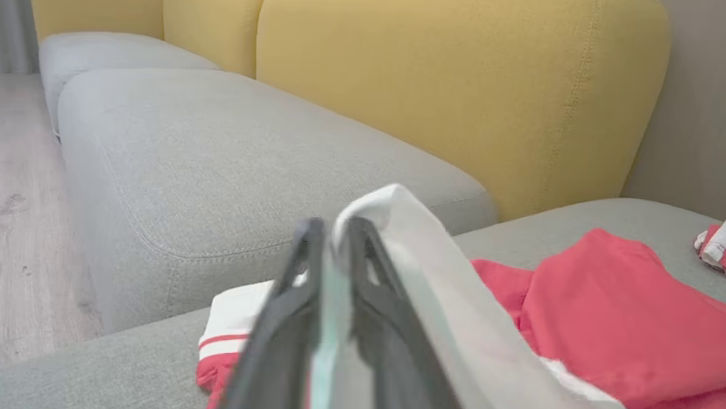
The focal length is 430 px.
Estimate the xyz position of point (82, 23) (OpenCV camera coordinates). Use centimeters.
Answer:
(-145.8, -94.7, 209.6)

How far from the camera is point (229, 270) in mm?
422

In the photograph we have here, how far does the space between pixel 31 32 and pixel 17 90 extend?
2.264 feet

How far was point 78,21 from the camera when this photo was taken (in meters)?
2.083

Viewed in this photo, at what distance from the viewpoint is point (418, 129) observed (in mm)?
878

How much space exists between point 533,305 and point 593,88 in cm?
49.4

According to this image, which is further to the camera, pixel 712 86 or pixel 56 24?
pixel 56 24

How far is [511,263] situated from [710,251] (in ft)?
0.636

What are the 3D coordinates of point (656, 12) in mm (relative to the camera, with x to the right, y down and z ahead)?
(471, -308, 698)

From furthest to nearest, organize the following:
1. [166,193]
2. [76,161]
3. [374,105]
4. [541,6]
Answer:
[374,105] > [76,161] > [541,6] > [166,193]

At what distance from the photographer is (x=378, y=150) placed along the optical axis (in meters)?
0.736

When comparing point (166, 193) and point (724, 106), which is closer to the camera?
point (166, 193)

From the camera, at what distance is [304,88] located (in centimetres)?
121.3

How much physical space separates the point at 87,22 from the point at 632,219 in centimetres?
255.0

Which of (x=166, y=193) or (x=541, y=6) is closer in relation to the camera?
(x=166, y=193)

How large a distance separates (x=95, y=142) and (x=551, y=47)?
744 millimetres

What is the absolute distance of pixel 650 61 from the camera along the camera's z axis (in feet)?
2.349

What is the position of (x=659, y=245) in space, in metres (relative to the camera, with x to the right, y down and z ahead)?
(0.309, 0.043, 0.459)

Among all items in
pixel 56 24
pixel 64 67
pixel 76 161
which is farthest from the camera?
pixel 56 24

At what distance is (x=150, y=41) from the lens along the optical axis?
6.406 ft

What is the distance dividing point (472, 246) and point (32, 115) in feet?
7.241

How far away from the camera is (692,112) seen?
30.68 inches

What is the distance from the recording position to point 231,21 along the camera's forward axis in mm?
1516
